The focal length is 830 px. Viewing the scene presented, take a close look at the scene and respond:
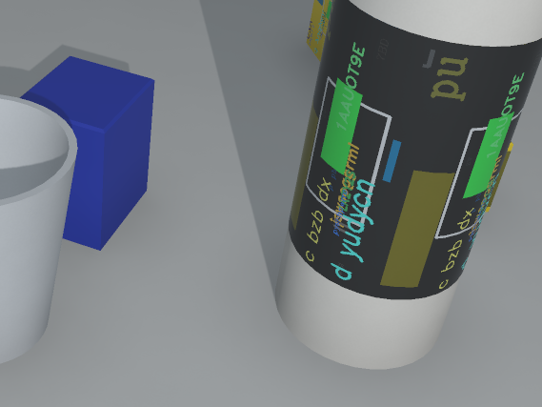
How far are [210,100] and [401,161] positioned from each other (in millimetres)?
238

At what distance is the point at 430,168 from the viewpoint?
0.29 m

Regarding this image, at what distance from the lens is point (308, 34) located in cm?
58.4

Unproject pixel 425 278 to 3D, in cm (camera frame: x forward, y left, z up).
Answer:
(32.4, -5.9, -2.9)

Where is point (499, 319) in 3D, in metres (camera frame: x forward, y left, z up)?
(0.387, -0.105, -0.053)

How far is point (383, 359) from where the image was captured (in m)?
0.35

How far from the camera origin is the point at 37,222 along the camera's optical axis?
28.4 centimetres

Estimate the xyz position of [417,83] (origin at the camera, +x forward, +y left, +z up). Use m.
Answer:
(0.272, -0.048, 0.039)

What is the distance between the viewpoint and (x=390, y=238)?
12.18 inches

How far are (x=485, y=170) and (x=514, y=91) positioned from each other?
1.26 inches

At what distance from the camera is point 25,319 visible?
316 mm

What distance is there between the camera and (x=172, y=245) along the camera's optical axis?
15.56 inches

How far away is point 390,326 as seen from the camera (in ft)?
1.10

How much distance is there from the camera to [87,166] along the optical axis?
1.172ft
